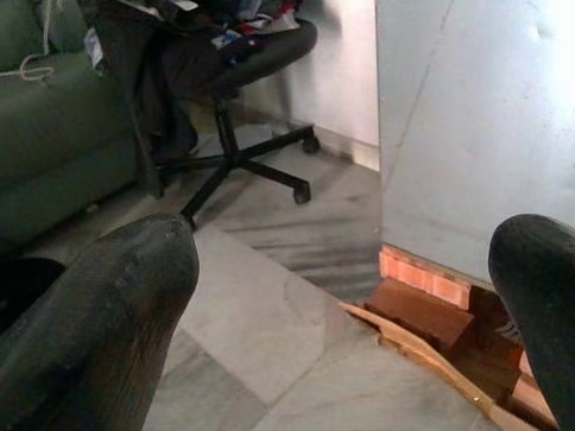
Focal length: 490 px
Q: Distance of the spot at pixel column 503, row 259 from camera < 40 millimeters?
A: No.
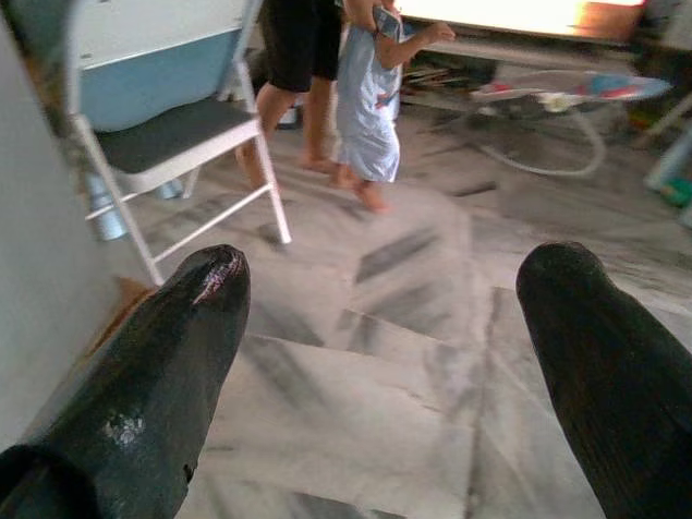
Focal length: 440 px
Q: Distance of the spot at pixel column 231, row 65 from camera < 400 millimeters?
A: No.
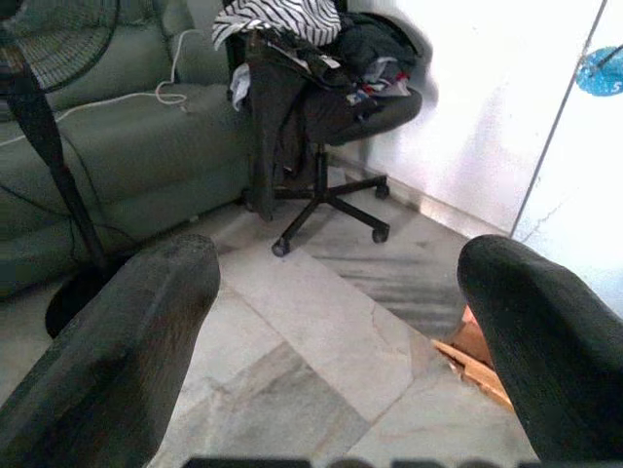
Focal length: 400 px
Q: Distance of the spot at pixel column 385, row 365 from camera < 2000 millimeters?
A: Yes.
